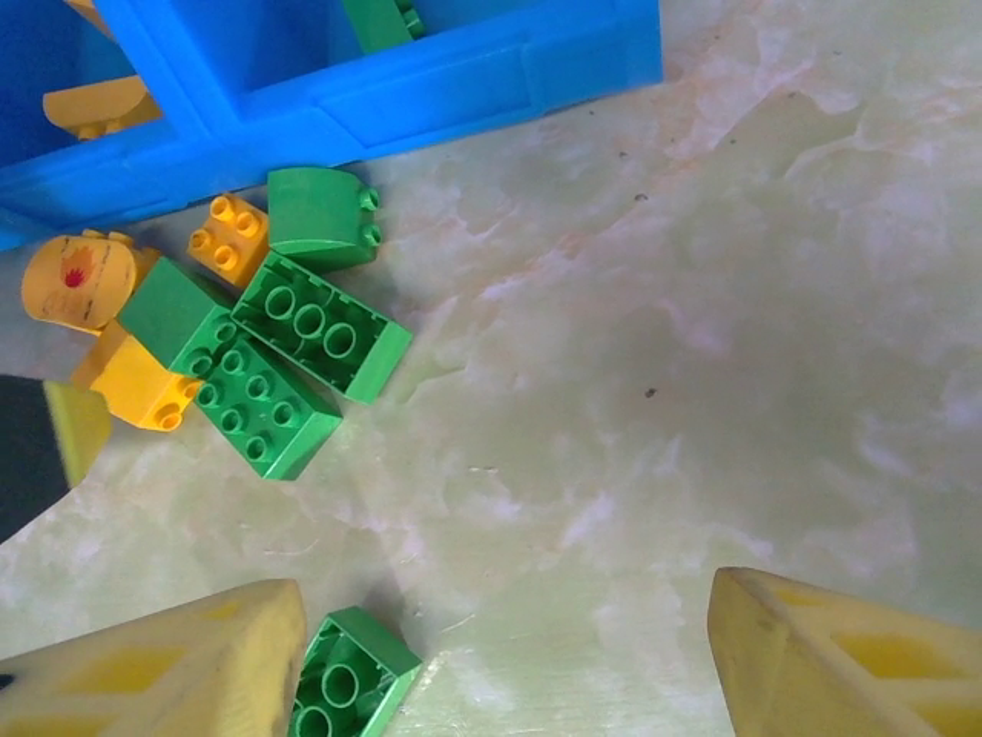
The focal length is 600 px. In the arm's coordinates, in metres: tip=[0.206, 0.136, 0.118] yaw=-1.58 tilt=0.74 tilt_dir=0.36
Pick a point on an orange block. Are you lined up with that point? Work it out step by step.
Orange block: at (230, 244)
Going straight down, the gripper lands at: (610, 557)
Gap right in the image ≈ -0.141 m
Gap up in the image ≈ 0.124 m
Image right, in the arm's axes = (cos(yaw), sin(yaw)) = (cos(-1.58), sin(-1.58)) = (-0.009, -1.000)
Image up, in the arm's axes = (-sin(yaw), cos(yaw)) = (1.000, -0.009)
Move = gap right * image right + gap up * image up = -0.141 * (-0.009, -1.000) + 0.124 * (1.000, -0.009) = (0.125, 0.140) m
New position = tip + move = (0.206, 0.136) + (0.125, 0.140) = (0.331, 0.276) m
Length of the move = sqrt(0.125^2 + 0.140^2) = 0.188 m
Lined up (within 0.02 m)? 0.188 >= 0.02, so no
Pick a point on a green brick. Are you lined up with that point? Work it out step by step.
Green brick: at (267, 413)
Going straight down, the gripper lands at: (610, 557)
Gap right in the image ≈ -0.118 m
Gap up in the image ≈ 0.053 m
Image right, in the arm's axes = (cos(yaw), sin(yaw)) = (cos(-1.58), sin(-1.58)) = (-0.009, -1.000)
Image up, in the arm's axes = (-sin(yaw), cos(yaw)) = (1.000, -0.009)
Move = gap right * image right + gap up * image up = -0.118 * (-0.009, -1.000) + 0.053 * (1.000, -0.009) = (0.054, 0.118) m
New position = tip + move = (0.206, 0.136) + (0.054, 0.118) = (0.260, 0.254) m
Length of the move = sqrt(0.054^2 + 0.118^2) = 0.130 m
Lined up (within 0.02 m)? 0.130 >= 0.02, so no
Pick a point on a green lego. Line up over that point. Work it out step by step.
Green lego: at (349, 346)
Going straight down, the gripper lands at: (610, 557)
Gap right in the image ≈ -0.089 m
Gap up in the image ≈ 0.077 m
Image right, in the arm's axes = (cos(yaw), sin(yaw)) = (cos(-1.58), sin(-1.58)) = (-0.009, -1.000)
Image up, in the arm's axes = (-sin(yaw), cos(yaw)) = (1.000, -0.009)
Move = gap right * image right + gap up * image up = -0.089 * (-0.009, -1.000) + 0.077 * (1.000, -0.009) = (0.078, 0.088) m
New position = tip + move = (0.206, 0.136) + (0.078, 0.088) = (0.284, 0.224) m
Length of the move = sqrt(0.078^2 + 0.088^2) = 0.118 m
Lined up already (within 0.02 m)? 0.118 >= 0.02, so no
